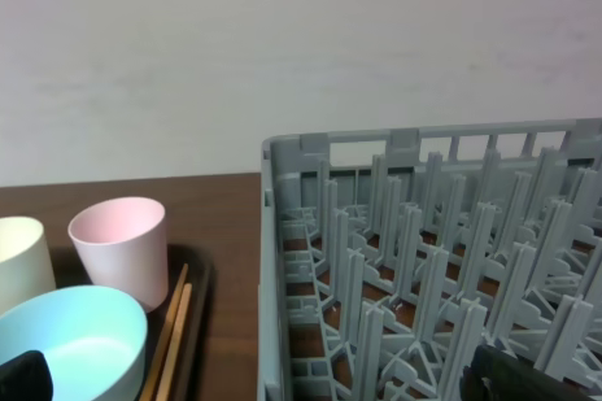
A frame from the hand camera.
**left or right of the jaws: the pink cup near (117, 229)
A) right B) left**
B

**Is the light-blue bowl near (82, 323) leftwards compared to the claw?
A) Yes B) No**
A

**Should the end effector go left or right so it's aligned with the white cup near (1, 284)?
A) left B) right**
A

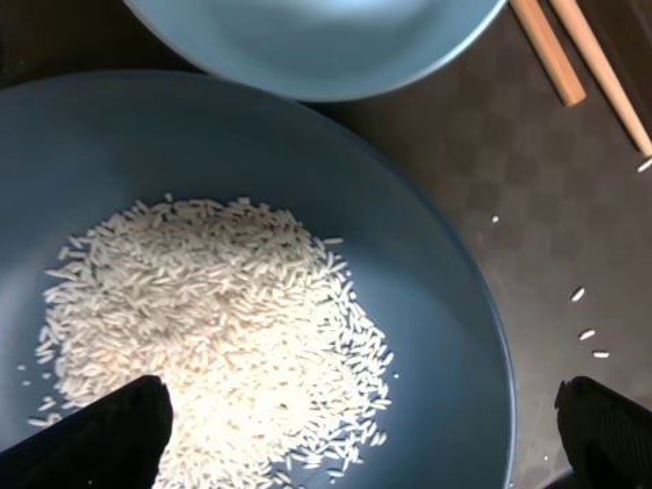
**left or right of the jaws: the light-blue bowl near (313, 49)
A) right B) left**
B

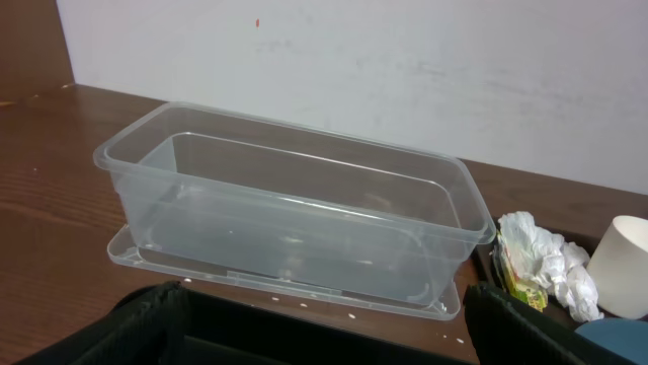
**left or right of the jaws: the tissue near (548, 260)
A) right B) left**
A

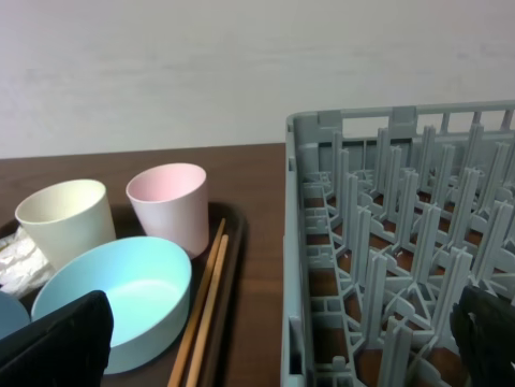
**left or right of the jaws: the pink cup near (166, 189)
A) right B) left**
B

